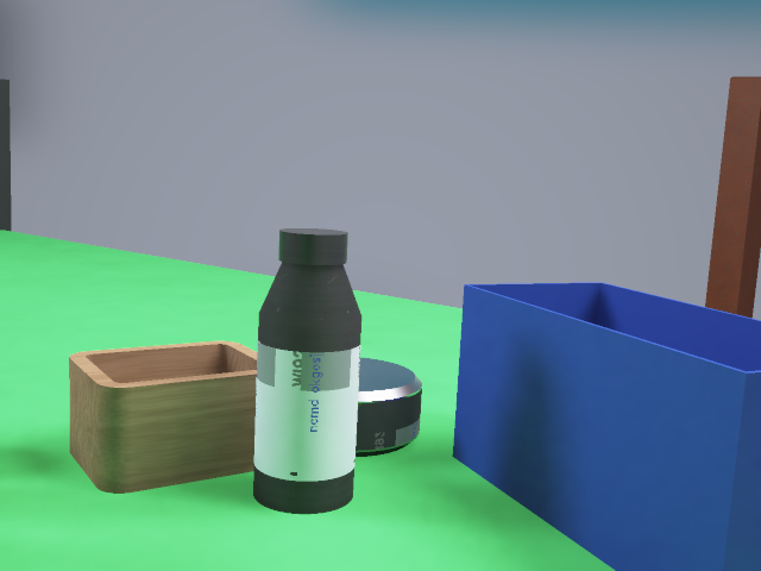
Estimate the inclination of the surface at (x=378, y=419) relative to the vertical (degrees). 0
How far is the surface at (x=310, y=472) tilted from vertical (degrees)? 0
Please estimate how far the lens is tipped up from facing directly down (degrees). 81
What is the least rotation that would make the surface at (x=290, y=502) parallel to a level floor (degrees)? 90
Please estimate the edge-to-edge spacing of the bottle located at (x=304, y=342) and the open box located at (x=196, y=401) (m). 0.012
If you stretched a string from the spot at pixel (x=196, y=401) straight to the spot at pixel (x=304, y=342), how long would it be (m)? 0.070
